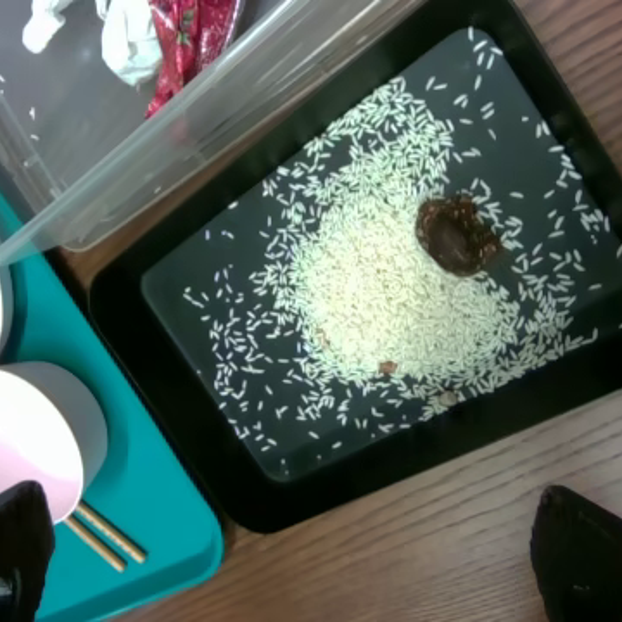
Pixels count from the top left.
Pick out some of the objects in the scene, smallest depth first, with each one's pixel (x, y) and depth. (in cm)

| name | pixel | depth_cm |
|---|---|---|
| brown food piece | [451, 230] | 26.2 |
| crumpled white tissue | [132, 49] | 28.7 |
| white rice pile | [346, 318] | 31.7 |

